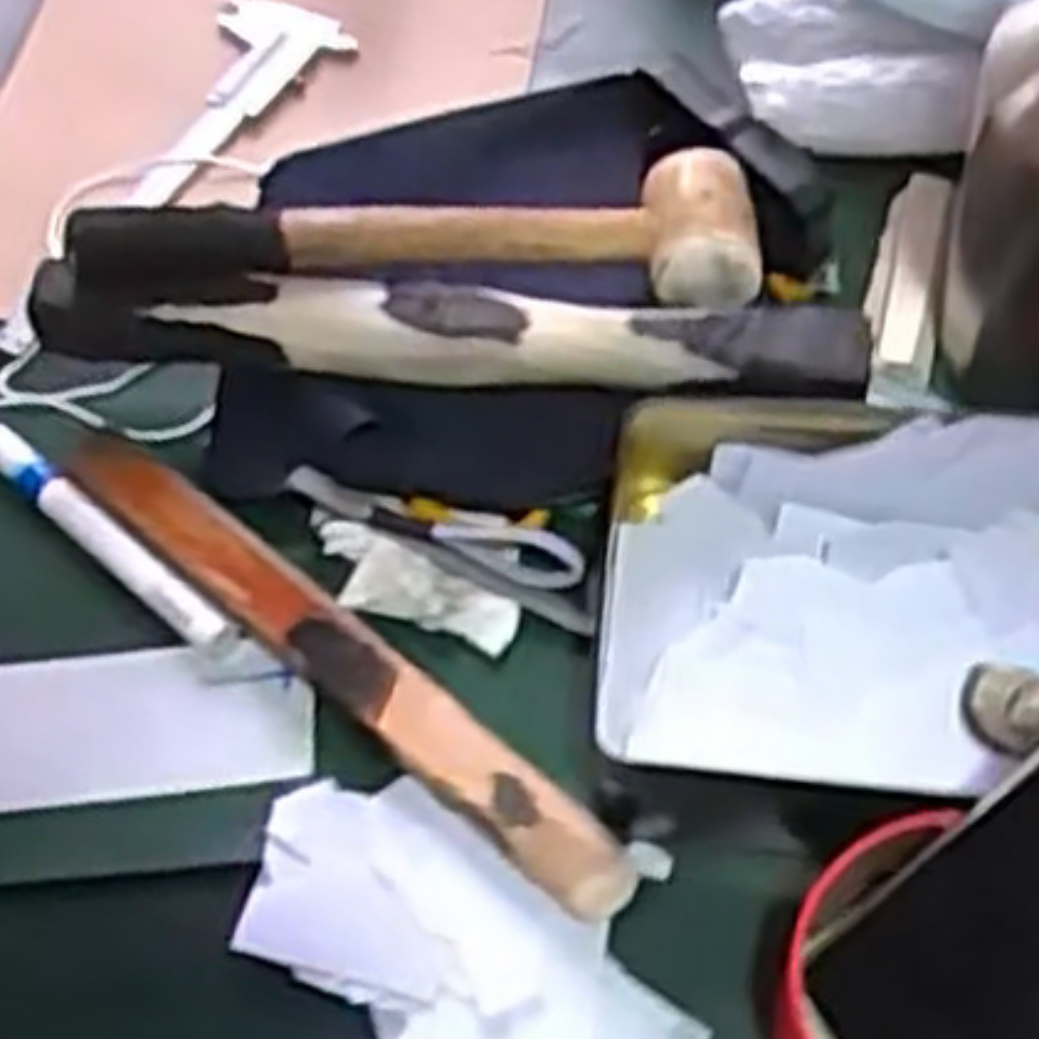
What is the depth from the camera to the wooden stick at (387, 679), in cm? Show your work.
Opposite edges: (85, 438), (625, 902)
Actual span across the view ~ 25.5 cm
Apparent span = sqrt((625 - 85)**2 + (902 - 438)**2) = 712 px
Focal length ~ 1690 px
Depth = focal length * actual span / apparent span = 1690 * 25.5 / 712 = 60.5 cm
